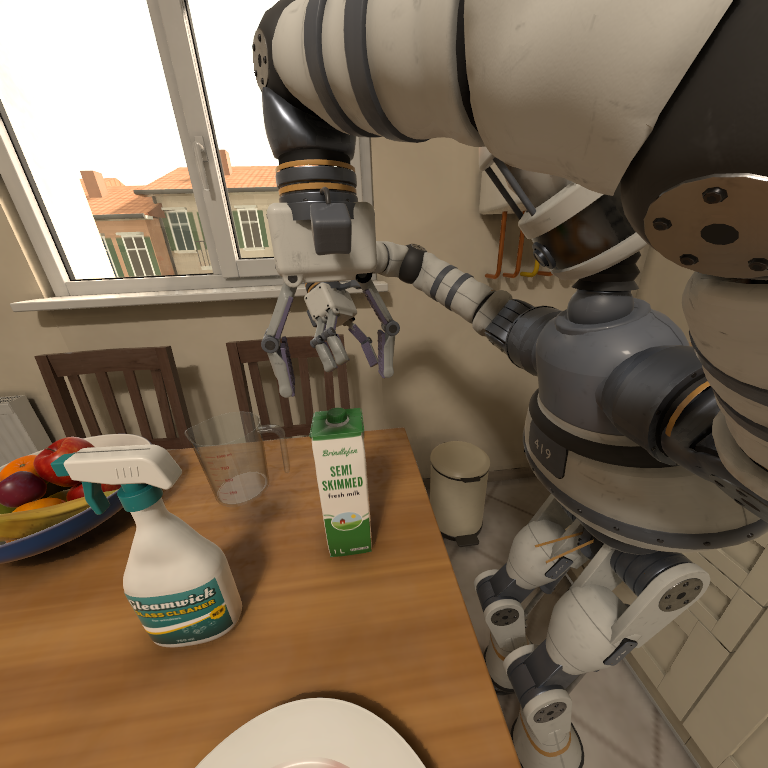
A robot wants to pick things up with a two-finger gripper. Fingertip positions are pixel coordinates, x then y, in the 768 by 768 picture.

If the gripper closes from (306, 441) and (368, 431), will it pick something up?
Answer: Yes

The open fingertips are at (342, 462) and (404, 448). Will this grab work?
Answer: No

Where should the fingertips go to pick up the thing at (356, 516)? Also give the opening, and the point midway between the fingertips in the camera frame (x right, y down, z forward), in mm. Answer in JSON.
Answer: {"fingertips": [[304, 434], [370, 428]], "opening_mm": 90, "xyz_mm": [-63, 66, 425]}

